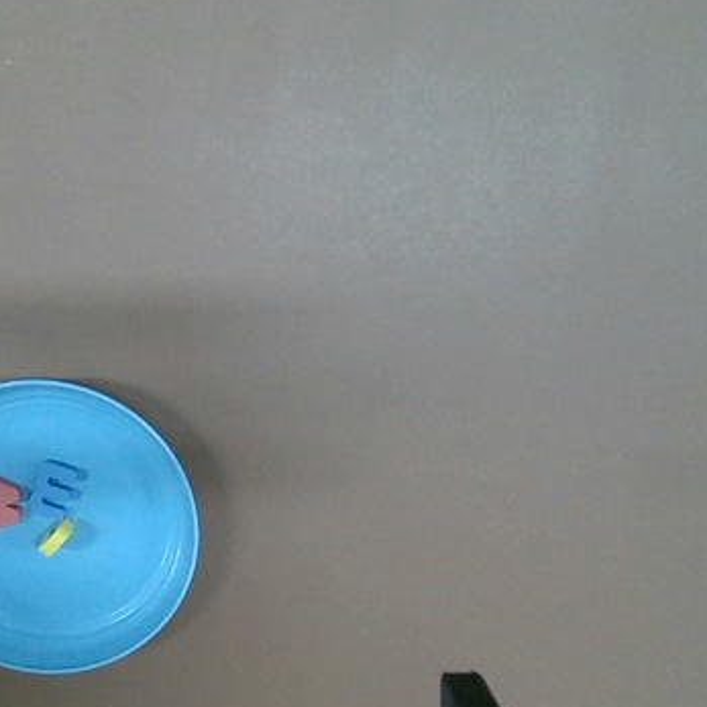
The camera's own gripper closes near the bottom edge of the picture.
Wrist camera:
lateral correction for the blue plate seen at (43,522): Left by 13.0 cm.
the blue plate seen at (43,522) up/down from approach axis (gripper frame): Down by 6.2 cm.
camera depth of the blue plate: 51.7 cm.
